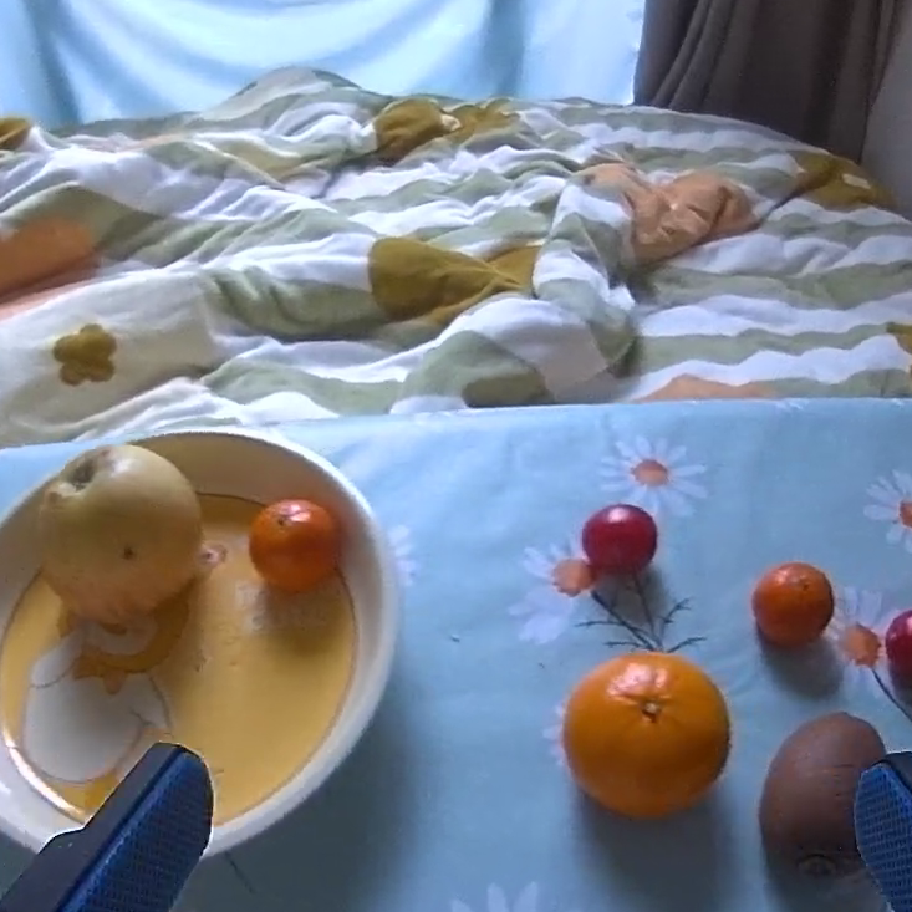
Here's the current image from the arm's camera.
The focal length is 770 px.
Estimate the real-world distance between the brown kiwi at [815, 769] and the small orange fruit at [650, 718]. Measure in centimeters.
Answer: The direct distance between the brown kiwi at [815, 769] and the small orange fruit at [650, 718] works out to 6.5 centimeters.
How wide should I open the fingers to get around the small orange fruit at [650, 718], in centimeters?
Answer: Width-wise, the small orange fruit at [650, 718] comes in at 5.6 centimeters.
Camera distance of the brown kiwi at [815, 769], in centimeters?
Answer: The brown kiwi at [815, 769] sits 24.7 centimeters from the camera.
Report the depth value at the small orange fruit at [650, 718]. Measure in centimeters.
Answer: From the viewpoint of this photo, the small orange fruit at [650, 718] is 24.1 centimeters away.
